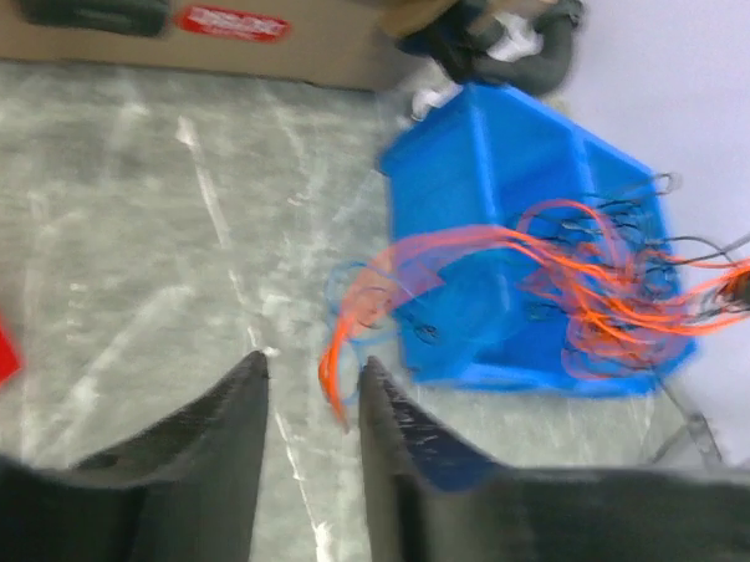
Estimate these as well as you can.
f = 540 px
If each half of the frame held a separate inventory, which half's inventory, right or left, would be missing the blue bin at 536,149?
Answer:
left
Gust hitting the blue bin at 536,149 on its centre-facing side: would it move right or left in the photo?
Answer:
right
